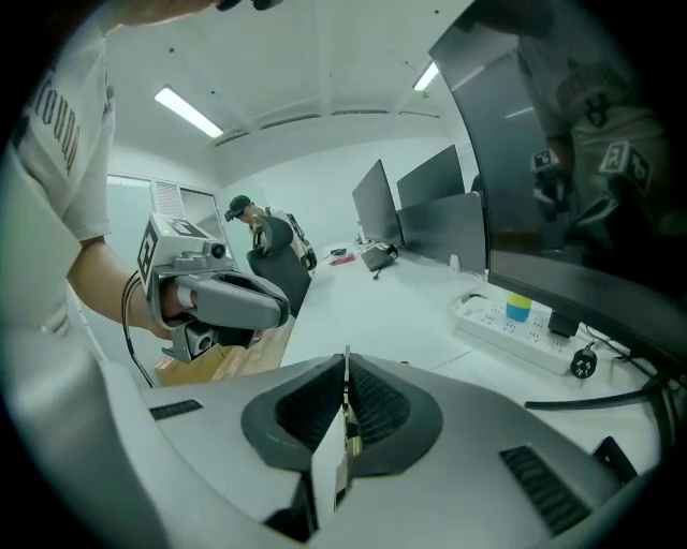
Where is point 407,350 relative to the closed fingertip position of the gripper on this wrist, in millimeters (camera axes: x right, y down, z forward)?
(118, 86, 167)

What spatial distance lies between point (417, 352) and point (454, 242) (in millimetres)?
416

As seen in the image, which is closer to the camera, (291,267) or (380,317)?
(380,317)

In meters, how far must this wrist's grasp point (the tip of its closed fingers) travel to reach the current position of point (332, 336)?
0.29

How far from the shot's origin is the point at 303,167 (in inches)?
105.26

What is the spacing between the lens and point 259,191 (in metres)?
2.67

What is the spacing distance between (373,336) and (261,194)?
3347 mm

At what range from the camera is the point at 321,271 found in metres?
1.04

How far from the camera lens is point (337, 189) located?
9.163 feet

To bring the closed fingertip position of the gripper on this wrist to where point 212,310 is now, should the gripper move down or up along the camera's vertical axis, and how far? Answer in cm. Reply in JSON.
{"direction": "up", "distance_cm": 2.4}

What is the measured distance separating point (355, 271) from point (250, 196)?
3.04 meters

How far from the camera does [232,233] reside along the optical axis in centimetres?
261.1

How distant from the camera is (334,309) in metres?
0.51

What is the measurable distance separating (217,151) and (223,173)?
63.8cm

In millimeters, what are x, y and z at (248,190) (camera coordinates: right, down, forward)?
(-1924, -1652, 2647)

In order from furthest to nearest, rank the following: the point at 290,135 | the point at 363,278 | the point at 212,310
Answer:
the point at 290,135 > the point at 363,278 > the point at 212,310

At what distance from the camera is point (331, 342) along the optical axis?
1.154 feet

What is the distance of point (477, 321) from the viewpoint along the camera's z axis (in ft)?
0.78

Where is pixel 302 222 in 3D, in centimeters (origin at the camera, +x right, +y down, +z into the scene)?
(-83.4, -97.2, 284.2)

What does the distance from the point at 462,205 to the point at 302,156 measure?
10.779 feet

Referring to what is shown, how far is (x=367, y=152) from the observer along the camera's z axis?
2.71 m

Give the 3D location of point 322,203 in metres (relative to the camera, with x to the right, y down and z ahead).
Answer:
(-0.458, -1.328, 2.816)

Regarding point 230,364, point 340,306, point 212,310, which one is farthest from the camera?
point 230,364

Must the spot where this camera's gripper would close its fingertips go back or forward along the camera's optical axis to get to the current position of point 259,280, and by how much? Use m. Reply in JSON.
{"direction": "forward", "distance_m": 0.060}

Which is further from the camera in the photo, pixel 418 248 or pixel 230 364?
pixel 230 364

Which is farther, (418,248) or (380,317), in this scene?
(418,248)

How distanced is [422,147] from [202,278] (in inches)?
165.48
